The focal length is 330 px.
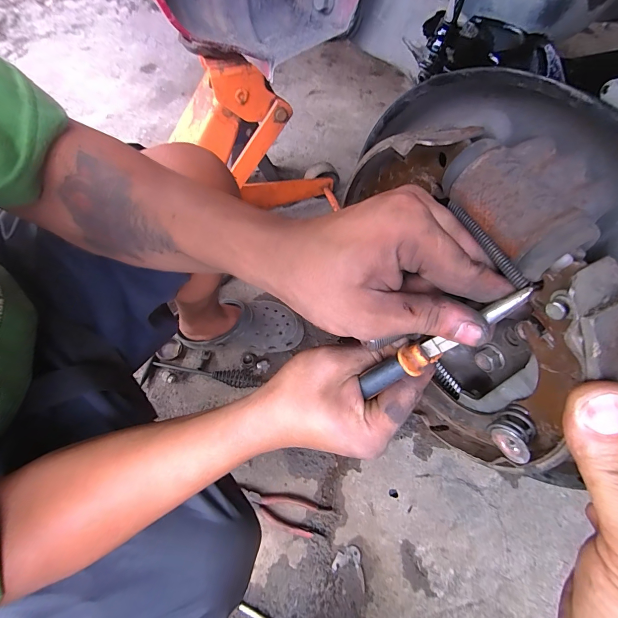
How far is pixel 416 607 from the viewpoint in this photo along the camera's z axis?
514mm

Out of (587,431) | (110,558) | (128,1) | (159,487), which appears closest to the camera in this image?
(587,431)

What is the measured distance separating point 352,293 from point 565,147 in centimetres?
10.4

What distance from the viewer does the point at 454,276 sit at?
0.491 ft

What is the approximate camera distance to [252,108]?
1.794ft

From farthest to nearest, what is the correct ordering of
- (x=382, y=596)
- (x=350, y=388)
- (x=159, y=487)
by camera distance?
(x=382, y=596) > (x=159, y=487) > (x=350, y=388)

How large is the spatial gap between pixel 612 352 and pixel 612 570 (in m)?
0.071

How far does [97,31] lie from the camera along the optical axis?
154.3cm

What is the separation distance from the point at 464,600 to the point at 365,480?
0.222 metres

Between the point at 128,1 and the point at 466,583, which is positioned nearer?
the point at 466,583

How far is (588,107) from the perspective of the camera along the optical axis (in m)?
0.107

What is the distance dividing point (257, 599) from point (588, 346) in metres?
0.627

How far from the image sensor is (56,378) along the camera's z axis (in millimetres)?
333

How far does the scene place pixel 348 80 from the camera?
1316 millimetres

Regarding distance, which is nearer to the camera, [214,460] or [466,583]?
[214,460]

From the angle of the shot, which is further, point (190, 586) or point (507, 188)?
point (190, 586)

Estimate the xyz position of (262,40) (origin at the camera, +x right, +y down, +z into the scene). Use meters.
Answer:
(-0.055, -0.321, 0.396)

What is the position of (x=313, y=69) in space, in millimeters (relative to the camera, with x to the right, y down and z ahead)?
(22, -984, 1359)

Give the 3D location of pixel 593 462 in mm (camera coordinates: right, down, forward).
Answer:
(101, 54, 114)

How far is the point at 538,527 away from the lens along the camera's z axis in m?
0.559

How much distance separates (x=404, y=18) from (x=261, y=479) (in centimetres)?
69.5

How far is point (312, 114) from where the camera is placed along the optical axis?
1.195 m

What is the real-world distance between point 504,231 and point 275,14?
43.9 cm
